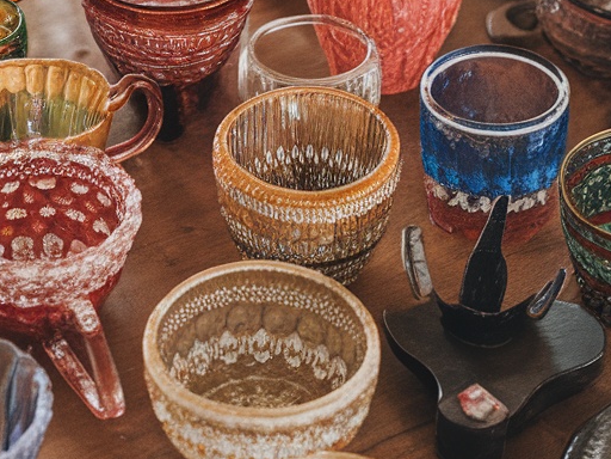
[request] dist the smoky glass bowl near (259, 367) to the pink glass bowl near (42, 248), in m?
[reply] 0.122m.
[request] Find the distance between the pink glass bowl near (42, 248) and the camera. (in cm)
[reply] 118.2cm.
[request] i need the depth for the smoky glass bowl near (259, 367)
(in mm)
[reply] 1129mm.
